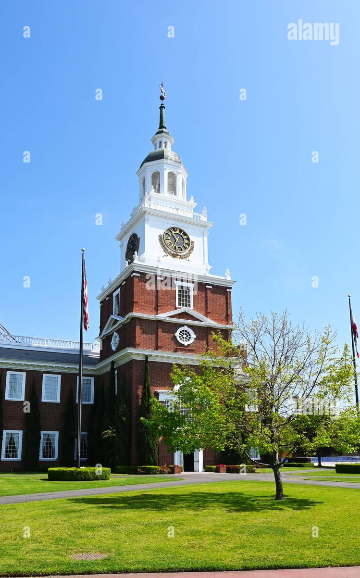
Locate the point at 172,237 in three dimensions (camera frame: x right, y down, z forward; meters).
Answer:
(-0.70, -4.97, 48.80)

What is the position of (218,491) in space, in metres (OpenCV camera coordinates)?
(1.70, 8.94, 22.01)

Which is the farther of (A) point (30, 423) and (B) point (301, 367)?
(A) point (30, 423)

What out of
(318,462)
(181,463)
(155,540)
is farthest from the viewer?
(318,462)

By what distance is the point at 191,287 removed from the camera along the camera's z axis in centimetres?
4671

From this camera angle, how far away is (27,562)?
8959 millimetres

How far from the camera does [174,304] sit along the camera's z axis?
45.3 meters

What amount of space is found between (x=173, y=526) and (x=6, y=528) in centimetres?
420

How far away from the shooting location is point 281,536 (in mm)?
11615

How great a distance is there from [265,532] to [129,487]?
45.2ft

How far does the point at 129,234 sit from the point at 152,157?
333 inches

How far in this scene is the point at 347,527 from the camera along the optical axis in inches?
506

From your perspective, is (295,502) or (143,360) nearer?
(295,502)

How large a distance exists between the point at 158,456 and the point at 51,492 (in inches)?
722

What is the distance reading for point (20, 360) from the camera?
4533cm

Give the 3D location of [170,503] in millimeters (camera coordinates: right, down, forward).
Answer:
(-323, 7578, 17610)

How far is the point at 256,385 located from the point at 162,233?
30851 mm

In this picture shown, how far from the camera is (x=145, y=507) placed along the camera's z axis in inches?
650

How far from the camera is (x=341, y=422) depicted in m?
18.3

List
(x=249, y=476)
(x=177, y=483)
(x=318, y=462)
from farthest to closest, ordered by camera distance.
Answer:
(x=318, y=462), (x=249, y=476), (x=177, y=483)

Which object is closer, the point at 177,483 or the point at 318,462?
the point at 177,483

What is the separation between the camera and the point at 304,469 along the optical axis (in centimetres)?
4458

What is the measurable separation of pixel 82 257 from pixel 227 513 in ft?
69.9
